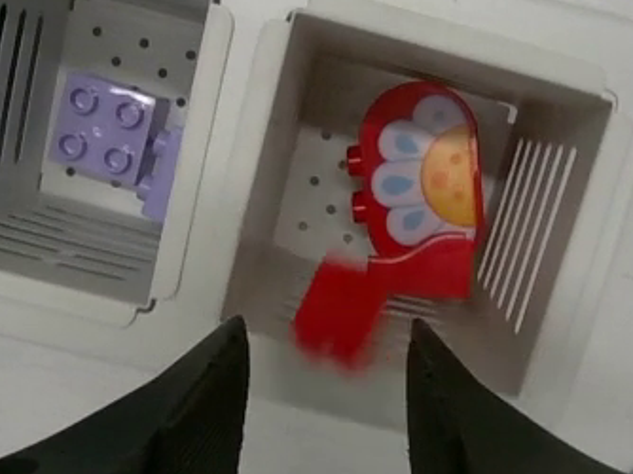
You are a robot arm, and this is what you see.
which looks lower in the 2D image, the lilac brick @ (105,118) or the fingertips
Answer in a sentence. The fingertips are lower in the 2D image.
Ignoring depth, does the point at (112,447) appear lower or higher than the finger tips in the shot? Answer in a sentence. The point at (112,447) is lower in the shot.
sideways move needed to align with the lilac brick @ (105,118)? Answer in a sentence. The lateral move that lines the hand up with the lilac brick @ (105,118) is 79mm to the left.
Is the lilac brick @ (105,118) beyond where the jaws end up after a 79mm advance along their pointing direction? Yes
